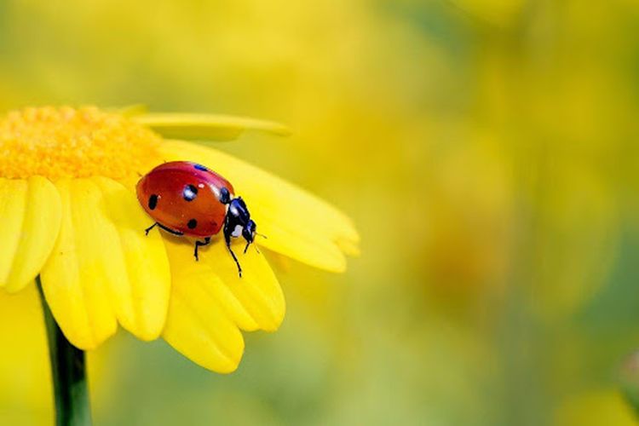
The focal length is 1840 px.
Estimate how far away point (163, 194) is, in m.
0.098
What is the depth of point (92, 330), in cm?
8.8
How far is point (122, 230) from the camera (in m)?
0.096
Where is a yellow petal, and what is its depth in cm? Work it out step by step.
Location: (278, 209)
Edge pixels: (165, 141), (354, 251)
Size in pixels = √((354 − 165)² + (251 − 141)²) = 219 px
Actual size ≈ 1.3 cm
Depth = focal length × actual size / size in pixels = 1840 × 1.3 / 219 = 10.9 cm
